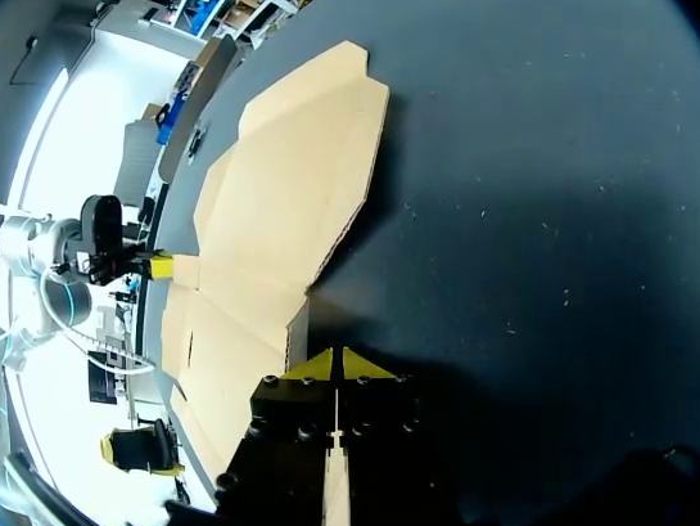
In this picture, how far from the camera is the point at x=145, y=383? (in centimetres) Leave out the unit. 246.3
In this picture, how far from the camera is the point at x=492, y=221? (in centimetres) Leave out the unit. 8.2
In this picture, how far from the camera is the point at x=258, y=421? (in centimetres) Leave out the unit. 6.6
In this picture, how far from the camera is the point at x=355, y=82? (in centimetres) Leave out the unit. 14.4
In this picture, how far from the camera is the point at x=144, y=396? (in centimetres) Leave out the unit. 240.3
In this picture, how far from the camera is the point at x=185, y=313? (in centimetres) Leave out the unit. 27.0
